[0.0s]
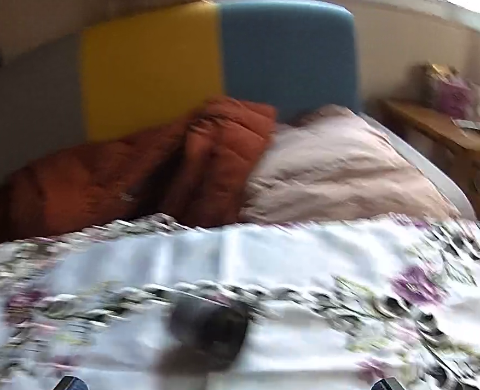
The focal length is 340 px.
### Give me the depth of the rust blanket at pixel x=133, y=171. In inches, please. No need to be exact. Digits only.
25

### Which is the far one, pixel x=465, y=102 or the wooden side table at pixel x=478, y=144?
pixel x=465, y=102

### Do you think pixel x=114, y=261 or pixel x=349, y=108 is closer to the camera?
pixel x=114, y=261

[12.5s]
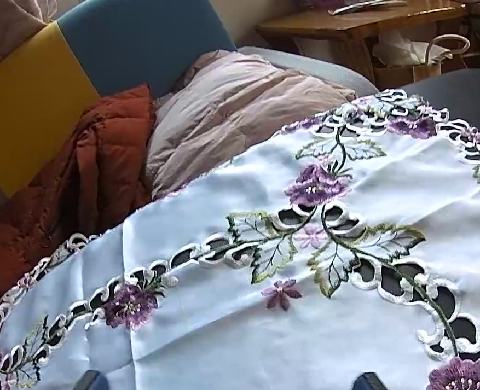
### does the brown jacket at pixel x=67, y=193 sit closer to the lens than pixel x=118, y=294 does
no

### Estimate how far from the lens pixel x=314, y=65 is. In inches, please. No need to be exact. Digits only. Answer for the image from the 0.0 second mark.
33

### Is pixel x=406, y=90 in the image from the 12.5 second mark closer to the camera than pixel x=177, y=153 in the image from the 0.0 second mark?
yes

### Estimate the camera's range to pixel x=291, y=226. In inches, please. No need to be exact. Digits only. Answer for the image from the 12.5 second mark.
11

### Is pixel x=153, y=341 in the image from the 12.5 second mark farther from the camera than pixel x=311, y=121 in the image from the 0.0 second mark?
no

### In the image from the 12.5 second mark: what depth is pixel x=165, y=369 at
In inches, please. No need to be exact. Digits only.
9

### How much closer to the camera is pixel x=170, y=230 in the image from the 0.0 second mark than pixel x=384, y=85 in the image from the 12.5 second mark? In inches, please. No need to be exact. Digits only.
16

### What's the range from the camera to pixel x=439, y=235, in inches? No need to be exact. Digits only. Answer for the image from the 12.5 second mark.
9

